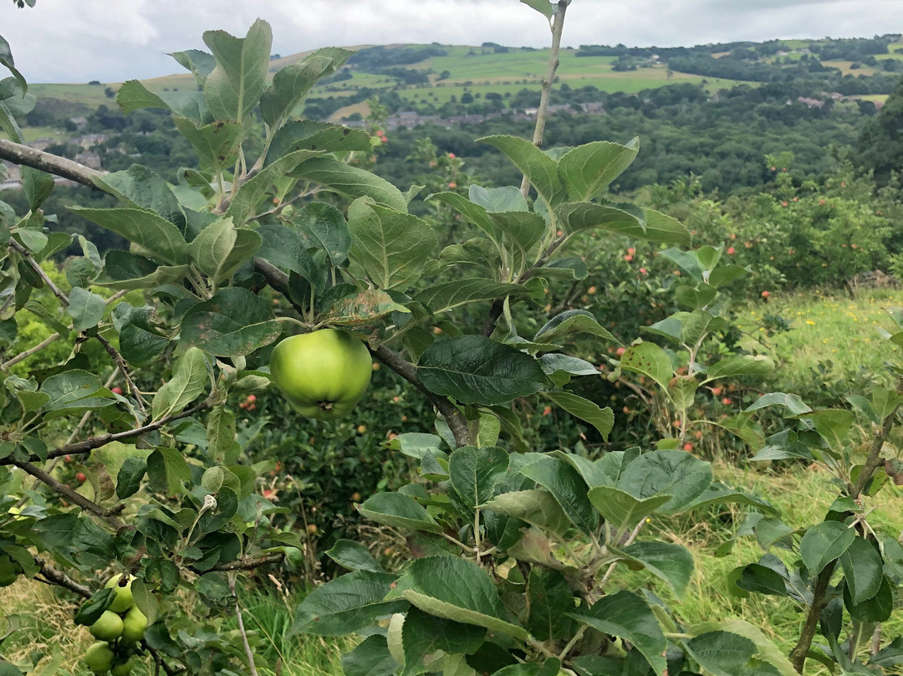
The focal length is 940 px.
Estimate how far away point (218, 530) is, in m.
0.905
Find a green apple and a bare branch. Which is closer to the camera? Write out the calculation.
Green apple: pixel (322, 372), depth ≈ 64.7 cm
Bare branch: pixel (72, 494), depth ≈ 87.2 cm
Depths: 64.7 < 87.2
Closer: green apple
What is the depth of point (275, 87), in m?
0.667
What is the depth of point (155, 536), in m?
0.875
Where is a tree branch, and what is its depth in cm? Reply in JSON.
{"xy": [385, 358], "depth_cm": 66.8}
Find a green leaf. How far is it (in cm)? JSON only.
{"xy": [480, 371], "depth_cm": 64.5}
